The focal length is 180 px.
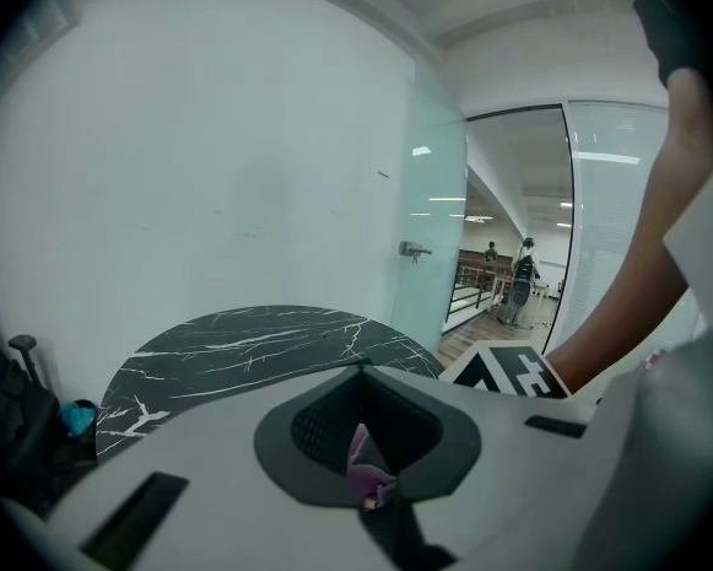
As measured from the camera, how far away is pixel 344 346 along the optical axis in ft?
1.698

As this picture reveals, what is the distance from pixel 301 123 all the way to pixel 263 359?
89.5 cm

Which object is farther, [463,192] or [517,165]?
[517,165]

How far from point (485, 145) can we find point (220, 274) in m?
3.234

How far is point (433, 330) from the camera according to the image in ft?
5.219

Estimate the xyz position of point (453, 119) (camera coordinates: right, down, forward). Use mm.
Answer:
(815, -1393, 1119)

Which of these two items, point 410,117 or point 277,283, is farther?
point 410,117

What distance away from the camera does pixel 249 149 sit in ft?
1.796

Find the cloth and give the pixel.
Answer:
[367,458]

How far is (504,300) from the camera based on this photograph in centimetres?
346.4

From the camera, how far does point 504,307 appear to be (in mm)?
3327

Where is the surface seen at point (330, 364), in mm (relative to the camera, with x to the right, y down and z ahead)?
(-63, 193, 436)

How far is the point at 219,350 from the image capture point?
1.305 feet

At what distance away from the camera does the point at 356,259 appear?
955 millimetres

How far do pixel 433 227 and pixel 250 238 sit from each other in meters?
1.172

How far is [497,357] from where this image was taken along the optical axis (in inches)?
4.02

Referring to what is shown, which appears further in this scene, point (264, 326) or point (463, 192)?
point (463, 192)

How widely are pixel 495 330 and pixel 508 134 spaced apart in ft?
9.680

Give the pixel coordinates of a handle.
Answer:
(411, 251)
